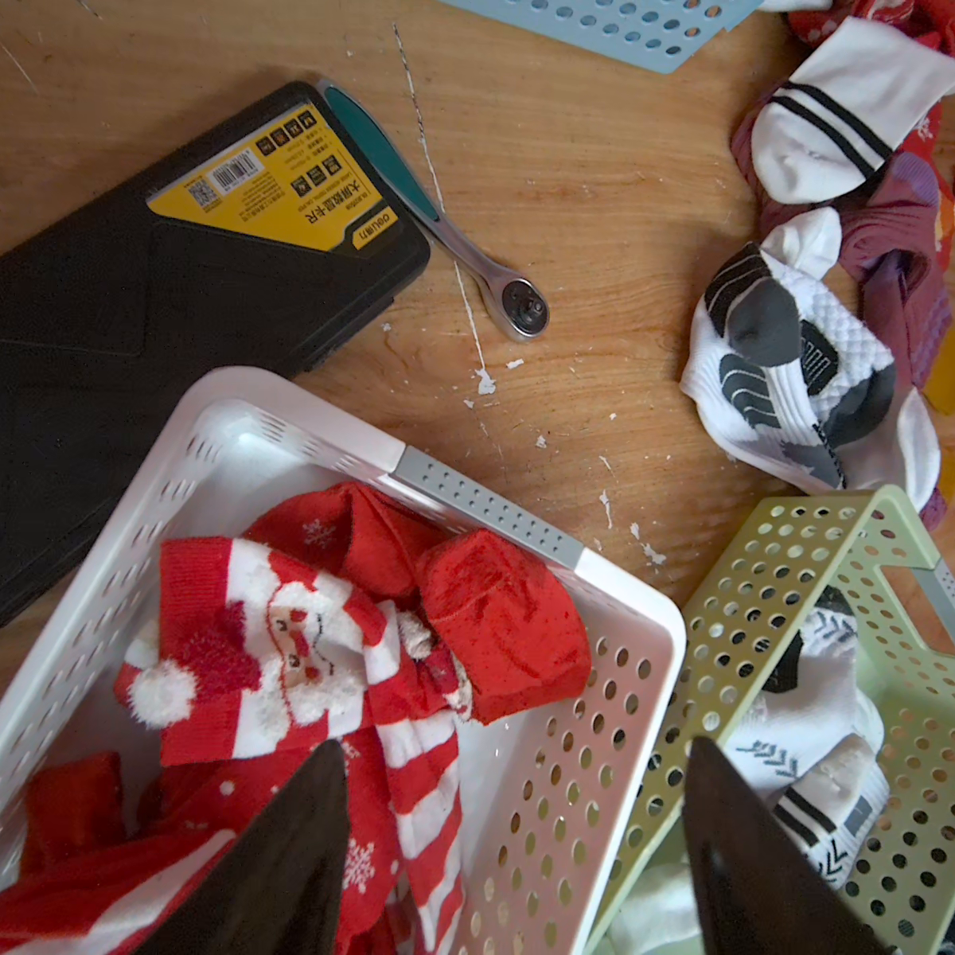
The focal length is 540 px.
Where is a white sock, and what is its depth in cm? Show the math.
Pixel: (829, 130)
Edges: (808, 57), (890, 155)
Size in pixels = sqrt((890 - 808)^2 + (155 - 57)^2) = 128 px
Actual size: about 7.8 cm
Depth = focal length * actual size / size in pixels = 540 * 7.8 / 128 = 32.9 cm
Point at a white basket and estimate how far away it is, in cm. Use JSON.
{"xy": [537, 817], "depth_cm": 24.8}
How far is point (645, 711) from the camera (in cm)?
22.4
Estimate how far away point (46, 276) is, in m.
0.191
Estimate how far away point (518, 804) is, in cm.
26.3
